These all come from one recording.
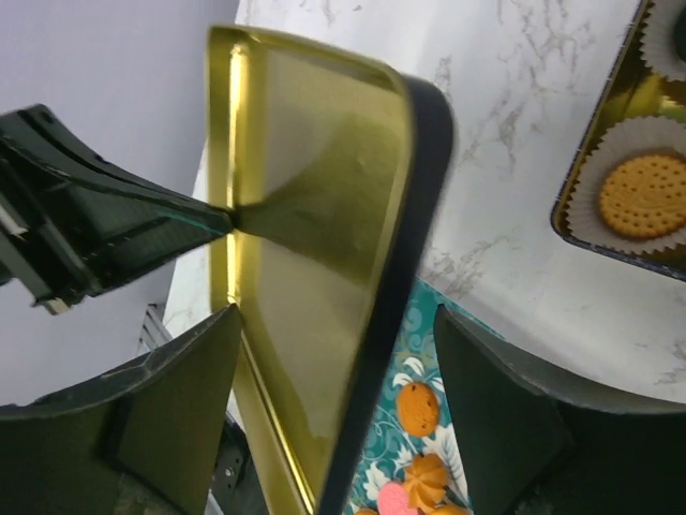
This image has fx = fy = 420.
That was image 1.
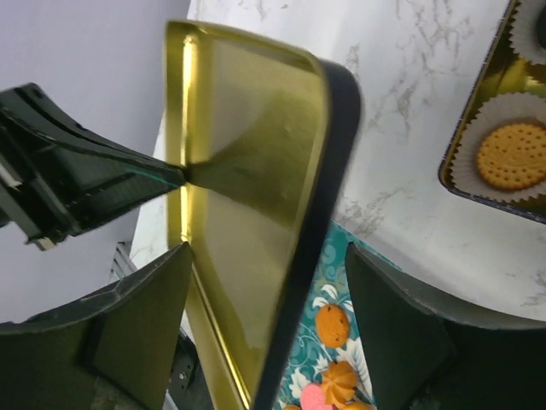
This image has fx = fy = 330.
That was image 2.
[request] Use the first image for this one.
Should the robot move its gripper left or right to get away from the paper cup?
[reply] Left
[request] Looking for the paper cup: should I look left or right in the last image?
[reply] Right
